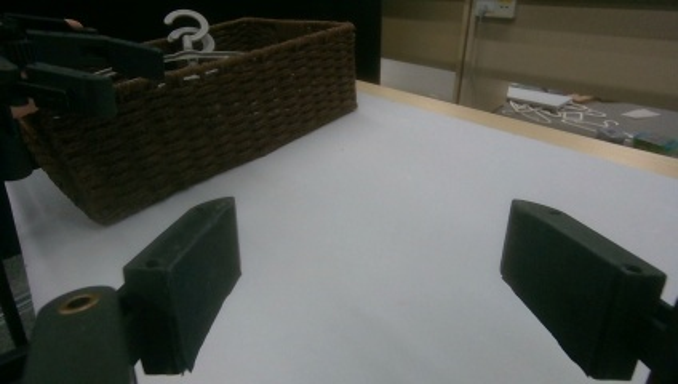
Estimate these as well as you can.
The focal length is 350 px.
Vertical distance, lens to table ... 20.4 cm
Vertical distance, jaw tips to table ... 13.5 cm
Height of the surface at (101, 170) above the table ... 5.5 cm
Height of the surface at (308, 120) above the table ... 1.8 cm
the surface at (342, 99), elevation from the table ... 2.6 cm
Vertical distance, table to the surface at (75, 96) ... 15.0 cm
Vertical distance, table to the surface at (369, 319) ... 0.0 cm
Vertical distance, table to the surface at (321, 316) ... 0.0 cm
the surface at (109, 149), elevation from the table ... 7.1 cm
